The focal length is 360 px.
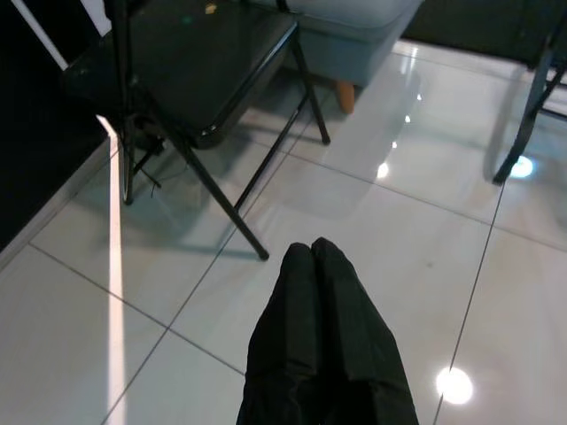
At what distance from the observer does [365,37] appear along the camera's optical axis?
78.3 cm

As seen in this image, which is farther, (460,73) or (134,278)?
(460,73)

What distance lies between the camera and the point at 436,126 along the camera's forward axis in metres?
1.012

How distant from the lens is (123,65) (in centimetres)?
47.7

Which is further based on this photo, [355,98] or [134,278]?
[355,98]

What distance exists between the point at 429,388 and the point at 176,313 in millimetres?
546

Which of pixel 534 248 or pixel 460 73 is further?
pixel 460 73

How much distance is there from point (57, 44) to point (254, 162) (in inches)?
21.21

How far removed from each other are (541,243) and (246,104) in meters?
0.710

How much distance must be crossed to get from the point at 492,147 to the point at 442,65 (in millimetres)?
359

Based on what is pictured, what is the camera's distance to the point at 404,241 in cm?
84.0

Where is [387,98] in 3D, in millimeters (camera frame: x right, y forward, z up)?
(305, 1090, 348)

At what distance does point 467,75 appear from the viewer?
1.109 meters

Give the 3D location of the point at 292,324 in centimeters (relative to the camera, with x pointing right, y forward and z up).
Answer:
(0.1, 6.8, -2.1)

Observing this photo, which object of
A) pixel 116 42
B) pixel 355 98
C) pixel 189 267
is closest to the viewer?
pixel 116 42

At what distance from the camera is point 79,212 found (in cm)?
100.0

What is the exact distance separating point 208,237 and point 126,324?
0.270 meters

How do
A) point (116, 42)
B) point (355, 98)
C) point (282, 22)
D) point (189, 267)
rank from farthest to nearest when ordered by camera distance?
point (355, 98), point (189, 267), point (282, 22), point (116, 42)

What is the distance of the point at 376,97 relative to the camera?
109.5cm

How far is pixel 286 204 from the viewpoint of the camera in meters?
0.922

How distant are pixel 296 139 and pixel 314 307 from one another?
0.992 metres

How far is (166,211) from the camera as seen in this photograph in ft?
3.176

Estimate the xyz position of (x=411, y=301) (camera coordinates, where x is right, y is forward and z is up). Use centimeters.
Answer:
(26.5, 76.7, -18.6)
